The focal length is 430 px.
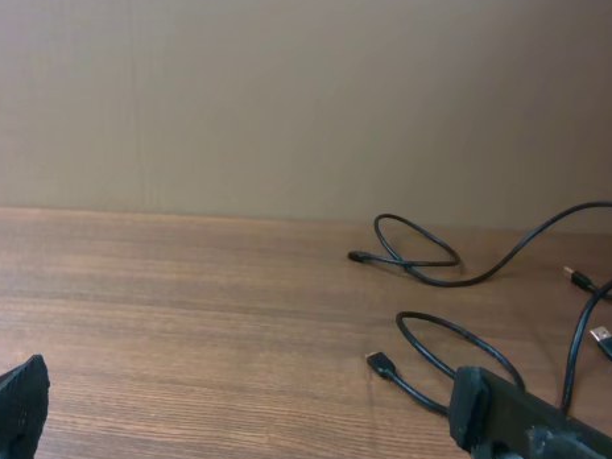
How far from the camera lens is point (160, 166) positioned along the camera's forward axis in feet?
1.983

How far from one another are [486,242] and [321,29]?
35.9 centimetres

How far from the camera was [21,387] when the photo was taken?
3.05 inches

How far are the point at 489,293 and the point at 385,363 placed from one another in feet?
0.634

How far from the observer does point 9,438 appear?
0.243ft

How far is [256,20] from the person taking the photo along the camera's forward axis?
1.733ft

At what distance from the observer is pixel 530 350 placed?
41.4 cm

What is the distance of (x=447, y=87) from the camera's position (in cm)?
57.2

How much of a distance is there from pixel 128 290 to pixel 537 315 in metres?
0.428

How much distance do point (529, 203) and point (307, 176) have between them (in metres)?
0.317

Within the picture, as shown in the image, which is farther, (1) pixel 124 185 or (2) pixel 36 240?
(1) pixel 124 185

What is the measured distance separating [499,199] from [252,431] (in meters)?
0.497

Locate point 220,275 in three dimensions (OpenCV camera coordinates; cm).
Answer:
(-9.9, 5.3, 48.8)

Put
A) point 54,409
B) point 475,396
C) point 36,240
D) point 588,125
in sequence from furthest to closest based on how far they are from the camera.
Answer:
1. point 588,125
2. point 36,240
3. point 54,409
4. point 475,396

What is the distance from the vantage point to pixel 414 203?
0.642 metres

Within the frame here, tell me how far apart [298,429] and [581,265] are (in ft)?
1.477

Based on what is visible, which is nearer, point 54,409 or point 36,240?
point 54,409

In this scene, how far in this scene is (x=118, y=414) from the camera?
0.987 feet

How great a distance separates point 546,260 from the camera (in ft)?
1.907

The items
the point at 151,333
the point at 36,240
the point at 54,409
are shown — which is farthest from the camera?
the point at 36,240

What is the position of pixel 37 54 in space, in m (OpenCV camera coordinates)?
(-0.360, -0.236, 0.533)

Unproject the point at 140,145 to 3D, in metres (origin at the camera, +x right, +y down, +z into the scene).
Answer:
(-0.238, -0.120, 0.590)

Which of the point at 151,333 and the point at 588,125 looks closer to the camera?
the point at 151,333
